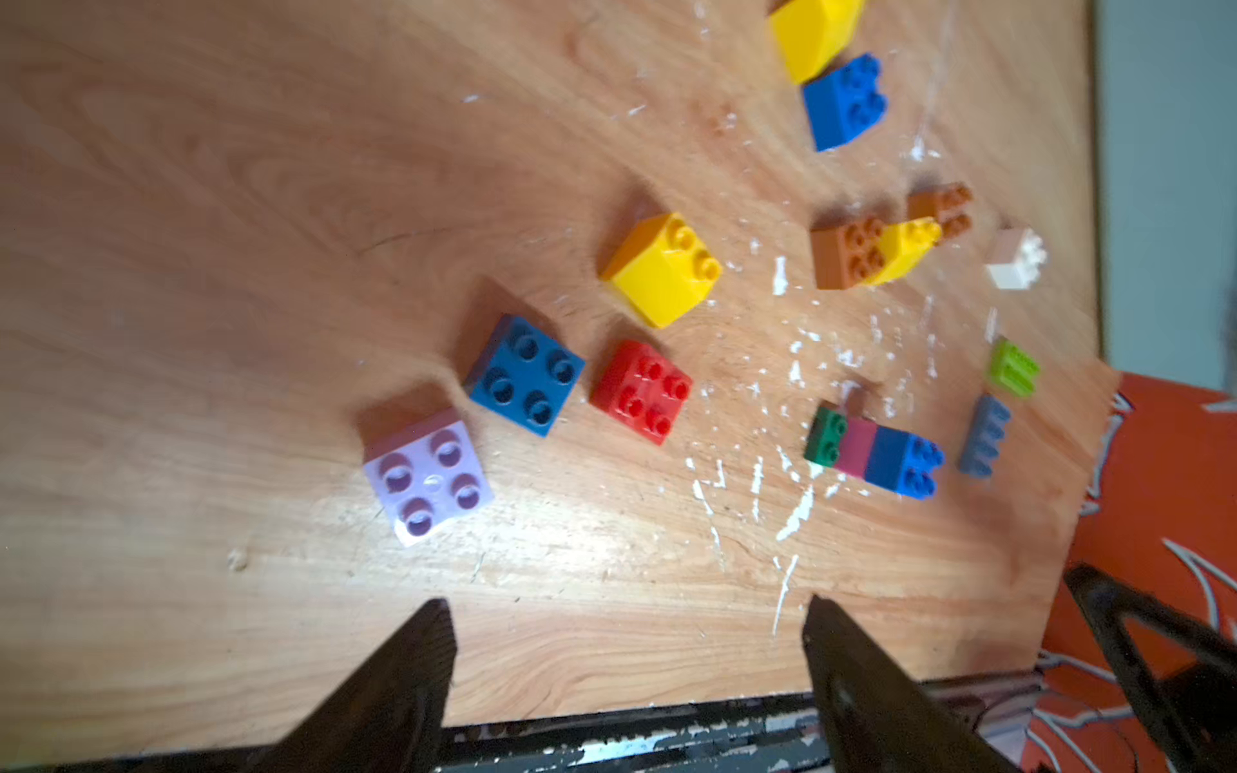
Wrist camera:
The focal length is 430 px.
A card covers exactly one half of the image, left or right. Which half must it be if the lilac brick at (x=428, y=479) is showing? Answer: right
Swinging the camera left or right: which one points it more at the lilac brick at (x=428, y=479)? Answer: left
